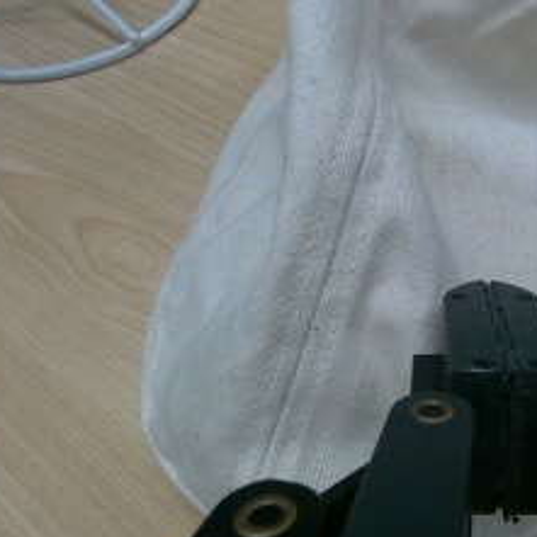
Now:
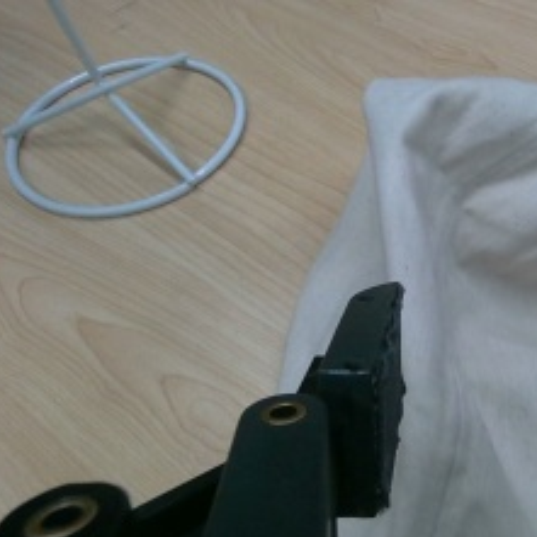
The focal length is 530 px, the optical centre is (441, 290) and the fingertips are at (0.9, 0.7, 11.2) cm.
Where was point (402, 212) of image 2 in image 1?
out of view
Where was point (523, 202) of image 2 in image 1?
out of view
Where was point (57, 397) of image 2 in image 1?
out of view
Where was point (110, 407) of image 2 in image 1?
[15, 251]
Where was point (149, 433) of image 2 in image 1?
[55, 275]
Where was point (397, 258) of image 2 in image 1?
out of view
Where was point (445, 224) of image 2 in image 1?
out of view
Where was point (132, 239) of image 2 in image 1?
[65, 98]
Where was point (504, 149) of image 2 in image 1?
out of view
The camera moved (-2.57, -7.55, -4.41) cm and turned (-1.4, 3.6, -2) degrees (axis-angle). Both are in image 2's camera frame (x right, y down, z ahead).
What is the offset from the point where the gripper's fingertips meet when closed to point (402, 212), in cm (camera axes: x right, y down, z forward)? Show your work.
Same point in image 1: out of view, so can't triangulate
Depth by eye ≈ 17.6 cm
Right of the camera = (x − centre x) × depth ÷ focal length = (402 − 441) × 17.6 ÷ 530 = -1.3 cm
Down from the camera = (y − centre y) × depth ÷ focal length = (212 − 290) × 17.6 ÷ 530 = -2.6 cm
Offset = (right, down, depth) − fingertips = (-1.3, -2.6, 17.6) − (0.9, 0.7, 11.2) = (-2.2, -3.3, 6.4) cm
Between the fingers? no
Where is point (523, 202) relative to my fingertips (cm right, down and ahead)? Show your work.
Same point in image 1: out of view, so can't triangulate
Depth by eye ≈ 20.3 cm
Right of the camera = (x − centre x) × depth ÷ focal length = (523 − 441) × 20.3 ÷ 530 = 3.1 cm
Down from the camera = (y − centre y) × depth ÷ focal length = (202 − 290) × 20.3 ÷ 530 = -3.4 cm
Offset = (right, down, depth) − fingertips = (3.1, -3.4, 20.3) − (0.9, 0.7, 11.2) = (2.2, -4.1, 9.1) cm
Between the fingers? no
